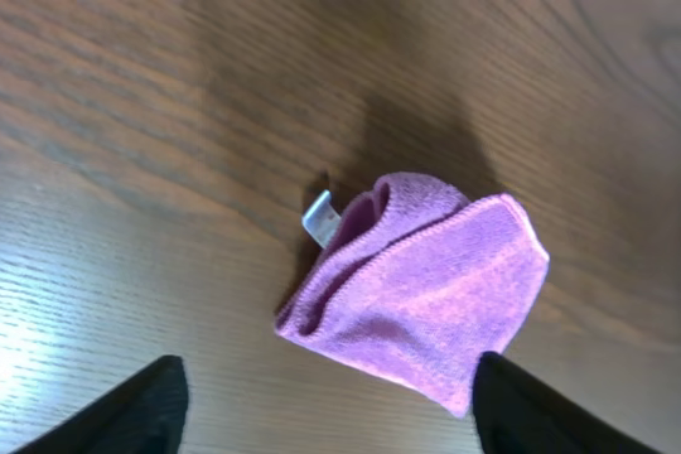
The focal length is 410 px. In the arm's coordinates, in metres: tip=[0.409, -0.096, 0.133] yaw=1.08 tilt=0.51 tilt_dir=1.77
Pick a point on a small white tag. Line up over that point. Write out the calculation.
Small white tag: at (320, 218)
Spot straight below the gripper: (218, 254)
Offset right in the image: about 0.059 m
Offset up in the image: about 0.017 m
Image right, in the arm's axes = (cos(yaw), sin(yaw)) = (cos(1.08), sin(1.08)) = (0.471, 0.882)
Image up, in the arm's axes = (-sin(yaw), cos(yaw)) = (-0.882, 0.471)
Move = offset right * image right + offset up * image up = 0.059 * (0.471, 0.882) + 0.017 * (-0.882, 0.471) = (0.013, 0.060) m
Goal = tip + move = (0.409, -0.096) + (0.013, 0.060) = (0.422, -0.036) m
Distance to move = sqrt(0.013^2 + 0.060^2) = 0.061 m
Lined up already (within 0.02 m)? 0.061 >= 0.02, so no
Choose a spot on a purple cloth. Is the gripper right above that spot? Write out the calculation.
Purple cloth: at (413, 300)
Spot straight below the gripper: (218, 254)
Offset right in the image: about 0.105 m
Offset up in the image: about -0.030 m
Image right, in the arm's axes = (cos(yaw), sin(yaw)) = (cos(1.08), sin(1.08)) = (0.471, 0.882)
Image up, in the arm's axes = (-sin(yaw), cos(yaw)) = (-0.882, 0.471)
Move = offset right * image right + offset up * image up = 0.105 * (0.471, 0.882) + (-0.030) * (-0.882, 0.471) = (0.076, 0.078) m
Goal = tip + move = (0.409, -0.096) + (0.076, 0.078) = (0.485, -0.018) m
Distance to move = sqrt(0.076^2 + 0.078^2) = 0.109 m
Lined up (within 0.02 m)? 0.109 >= 0.02, so no
